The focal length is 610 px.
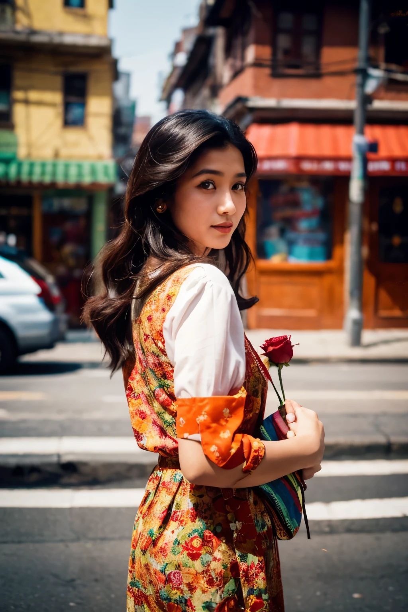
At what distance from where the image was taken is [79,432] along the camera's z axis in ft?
18.0

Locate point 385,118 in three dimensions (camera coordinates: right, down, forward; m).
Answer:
(3.98, -4.12, 13.41)

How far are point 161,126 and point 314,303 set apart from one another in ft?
40.2

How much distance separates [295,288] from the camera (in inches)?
526

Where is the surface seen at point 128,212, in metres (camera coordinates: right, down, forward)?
(-0.19, -0.23, 1.50)

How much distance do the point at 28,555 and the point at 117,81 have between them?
16504 mm

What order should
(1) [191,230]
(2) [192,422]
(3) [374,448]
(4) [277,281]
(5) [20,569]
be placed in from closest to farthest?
(2) [192,422]
(1) [191,230]
(5) [20,569]
(3) [374,448]
(4) [277,281]

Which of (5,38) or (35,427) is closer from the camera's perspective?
(35,427)

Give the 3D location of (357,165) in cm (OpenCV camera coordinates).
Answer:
(279, -256, 1112)

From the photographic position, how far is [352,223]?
1130 cm

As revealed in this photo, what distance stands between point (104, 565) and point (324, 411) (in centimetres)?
357

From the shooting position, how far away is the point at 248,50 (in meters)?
13.8

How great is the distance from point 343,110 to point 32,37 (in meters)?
7.90

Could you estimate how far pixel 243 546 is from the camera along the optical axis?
1.33m

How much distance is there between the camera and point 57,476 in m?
4.51

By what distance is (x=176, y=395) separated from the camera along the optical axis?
3.99 ft

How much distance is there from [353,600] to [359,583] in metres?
0.17

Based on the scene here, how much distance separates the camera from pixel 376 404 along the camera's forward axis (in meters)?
6.84

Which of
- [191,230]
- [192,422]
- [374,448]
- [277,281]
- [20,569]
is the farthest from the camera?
[277,281]

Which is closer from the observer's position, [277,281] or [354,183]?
[354,183]

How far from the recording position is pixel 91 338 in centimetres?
1279

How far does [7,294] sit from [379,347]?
6.71 m

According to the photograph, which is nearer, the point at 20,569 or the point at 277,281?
the point at 20,569
